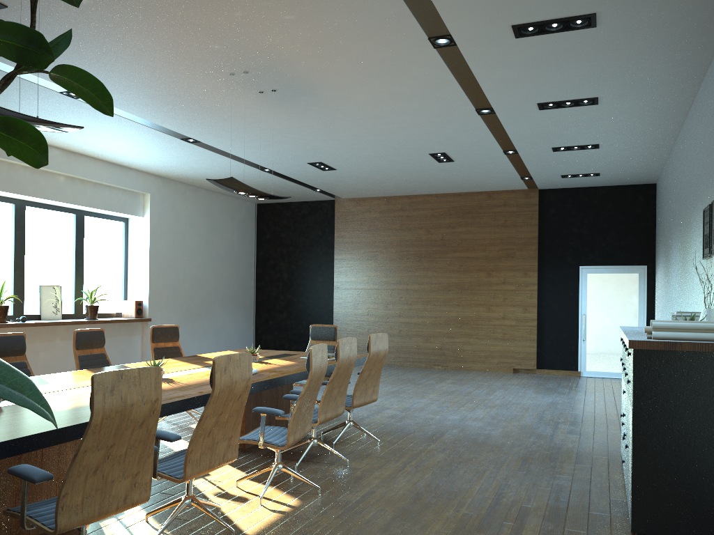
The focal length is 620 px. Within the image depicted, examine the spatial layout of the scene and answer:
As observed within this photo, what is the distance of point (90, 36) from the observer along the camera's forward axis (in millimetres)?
5358

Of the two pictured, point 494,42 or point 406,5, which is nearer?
point 406,5

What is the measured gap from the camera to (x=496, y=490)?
4764 millimetres

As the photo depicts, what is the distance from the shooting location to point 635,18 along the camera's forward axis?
4879mm

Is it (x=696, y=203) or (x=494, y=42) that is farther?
(x=696, y=203)

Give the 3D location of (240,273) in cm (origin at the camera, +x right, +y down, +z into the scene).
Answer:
(-269, -52, 1423)

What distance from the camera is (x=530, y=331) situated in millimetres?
12348

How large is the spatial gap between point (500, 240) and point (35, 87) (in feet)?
28.8

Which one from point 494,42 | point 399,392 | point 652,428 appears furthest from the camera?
point 399,392

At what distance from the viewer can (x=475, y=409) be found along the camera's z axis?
27.1ft

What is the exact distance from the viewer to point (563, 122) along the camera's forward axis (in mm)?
7769

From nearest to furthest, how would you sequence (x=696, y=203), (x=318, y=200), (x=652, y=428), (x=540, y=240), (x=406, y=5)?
(x=652, y=428) → (x=406, y=5) → (x=696, y=203) → (x=540, y=240) → (x=318, y=200)

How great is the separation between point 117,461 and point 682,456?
3.25m

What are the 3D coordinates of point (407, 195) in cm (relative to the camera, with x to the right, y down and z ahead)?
(109, -217, 1332)

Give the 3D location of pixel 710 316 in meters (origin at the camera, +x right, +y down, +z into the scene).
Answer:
(2.58, 0.15, 4.52)

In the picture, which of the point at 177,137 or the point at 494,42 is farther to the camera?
the point at 177,137

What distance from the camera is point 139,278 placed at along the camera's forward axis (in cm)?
1145

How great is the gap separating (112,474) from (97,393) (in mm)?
475

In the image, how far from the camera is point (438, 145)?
353 inches

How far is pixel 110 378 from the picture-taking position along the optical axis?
283 centimetres

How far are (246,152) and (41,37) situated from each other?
821cm

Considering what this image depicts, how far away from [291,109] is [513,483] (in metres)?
4.89

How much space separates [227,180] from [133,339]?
249 inches
